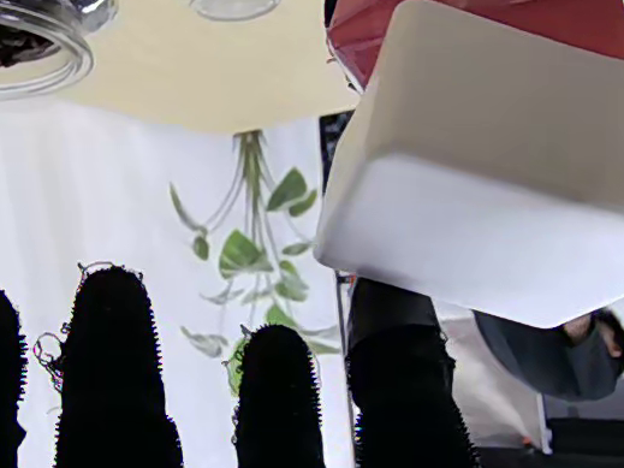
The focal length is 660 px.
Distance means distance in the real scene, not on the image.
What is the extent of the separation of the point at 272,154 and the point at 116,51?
0.52 m

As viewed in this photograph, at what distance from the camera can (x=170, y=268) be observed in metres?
0.88

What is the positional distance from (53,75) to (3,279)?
0.43 metres

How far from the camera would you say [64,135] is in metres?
0.74

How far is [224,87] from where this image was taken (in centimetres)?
76.1

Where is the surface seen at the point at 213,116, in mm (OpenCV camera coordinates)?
(-135, -160, 884)

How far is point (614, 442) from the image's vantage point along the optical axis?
323.2 cm

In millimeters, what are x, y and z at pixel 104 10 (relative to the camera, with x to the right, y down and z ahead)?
(-75, -81, 232)

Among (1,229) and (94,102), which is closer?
(1,229)

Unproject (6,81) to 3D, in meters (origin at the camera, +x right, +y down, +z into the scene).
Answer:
(-0.120, -0.060, 0.251)

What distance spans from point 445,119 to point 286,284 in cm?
104.2

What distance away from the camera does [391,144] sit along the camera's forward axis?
0.285ft

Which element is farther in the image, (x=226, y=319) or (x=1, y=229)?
(x=226, y=319)

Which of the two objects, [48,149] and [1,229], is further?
[48,149]

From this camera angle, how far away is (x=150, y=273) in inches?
32.81

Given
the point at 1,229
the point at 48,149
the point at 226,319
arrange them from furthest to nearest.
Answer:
the point at 226,319 → the point at 48,149 → the point at 1,229

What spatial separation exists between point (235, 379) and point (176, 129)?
37.6 centimetres

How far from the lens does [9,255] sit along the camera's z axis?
2.055 feet

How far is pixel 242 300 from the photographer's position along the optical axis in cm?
105.5

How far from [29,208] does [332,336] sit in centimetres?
63.8

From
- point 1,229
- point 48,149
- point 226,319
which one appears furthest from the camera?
point 226,319

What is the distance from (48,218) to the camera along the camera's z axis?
0.69 metres

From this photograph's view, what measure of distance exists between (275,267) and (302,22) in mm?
581
